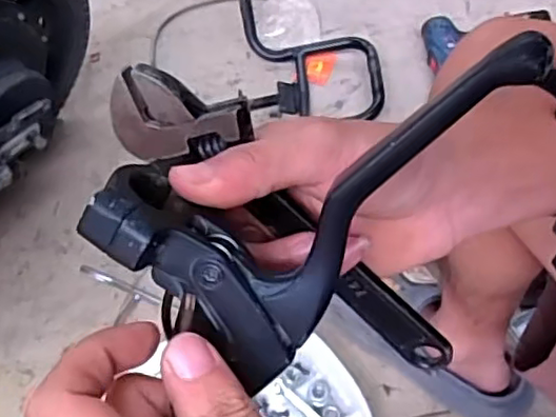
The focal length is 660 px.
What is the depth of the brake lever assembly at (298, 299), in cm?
21.7
